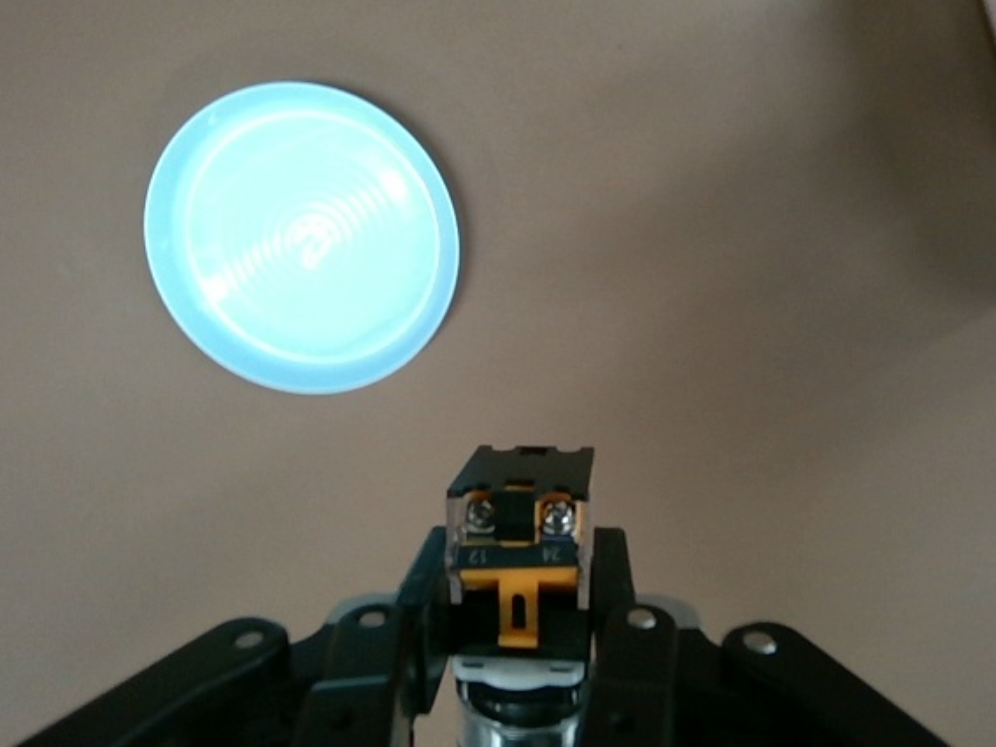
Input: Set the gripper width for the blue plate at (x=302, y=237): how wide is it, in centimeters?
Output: 18.3 cm.
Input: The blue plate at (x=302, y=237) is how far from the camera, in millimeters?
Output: 417 mm.
